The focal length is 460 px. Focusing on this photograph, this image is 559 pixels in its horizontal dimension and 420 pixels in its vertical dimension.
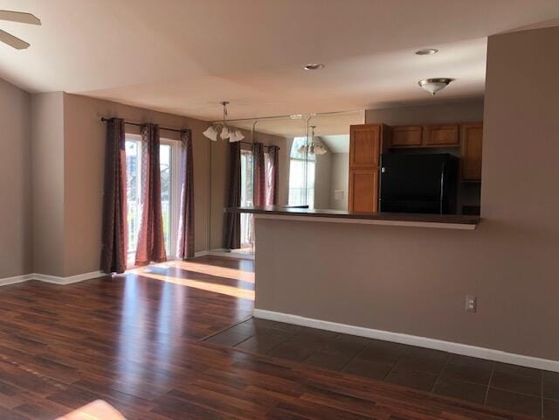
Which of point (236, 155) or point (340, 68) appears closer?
point (340, 68)

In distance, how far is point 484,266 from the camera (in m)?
3.32

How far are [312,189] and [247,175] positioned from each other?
1.50 meters

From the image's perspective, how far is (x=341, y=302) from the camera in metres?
3.88

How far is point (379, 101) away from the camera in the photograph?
554cm

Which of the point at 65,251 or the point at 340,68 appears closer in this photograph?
the point at 340,68

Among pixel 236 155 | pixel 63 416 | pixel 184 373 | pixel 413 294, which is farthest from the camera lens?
pixel 236 155

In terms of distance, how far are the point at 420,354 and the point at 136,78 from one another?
3724mm

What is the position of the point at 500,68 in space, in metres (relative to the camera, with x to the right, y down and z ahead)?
(1.54, -0.98, 3.19)

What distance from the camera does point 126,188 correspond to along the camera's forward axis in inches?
239

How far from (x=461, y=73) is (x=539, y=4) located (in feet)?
4.61

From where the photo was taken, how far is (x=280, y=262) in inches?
164

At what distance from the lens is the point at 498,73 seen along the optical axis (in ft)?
10.5

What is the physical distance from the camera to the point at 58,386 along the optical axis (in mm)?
2781

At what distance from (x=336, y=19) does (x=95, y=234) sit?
4.09 meters

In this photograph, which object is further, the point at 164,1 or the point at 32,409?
the point at 164,1

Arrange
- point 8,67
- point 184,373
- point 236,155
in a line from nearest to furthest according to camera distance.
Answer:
point 184,373, point 8,67, point 236,155

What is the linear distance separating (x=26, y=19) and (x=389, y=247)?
2.96 metres

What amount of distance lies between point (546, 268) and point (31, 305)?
452 cm

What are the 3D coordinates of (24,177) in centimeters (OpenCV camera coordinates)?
(-308, -40, 553)

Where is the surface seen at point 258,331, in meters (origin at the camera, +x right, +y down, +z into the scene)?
(-0.18, 1.03, 3.88)

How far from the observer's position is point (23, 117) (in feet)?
18.0

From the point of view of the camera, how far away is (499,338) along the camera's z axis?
329cm
